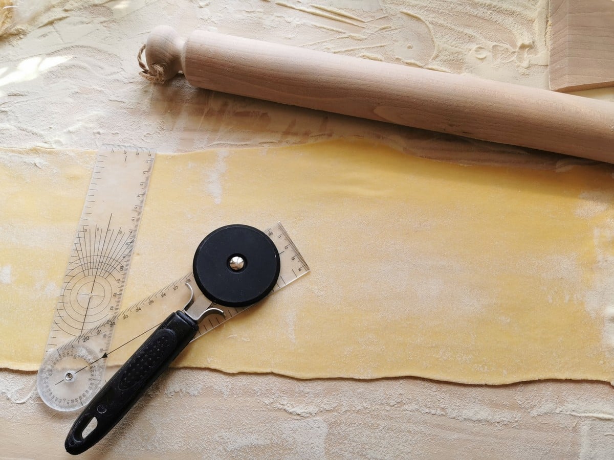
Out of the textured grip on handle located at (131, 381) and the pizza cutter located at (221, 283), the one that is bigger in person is the pizza cutter.
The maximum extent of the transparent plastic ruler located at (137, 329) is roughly 20.4 centimetres.
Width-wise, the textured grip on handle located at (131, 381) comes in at 2.2 centimetres.
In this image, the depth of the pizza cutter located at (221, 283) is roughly 42.2 centimetres.
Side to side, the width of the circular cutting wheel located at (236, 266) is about 6.2 centimetres.
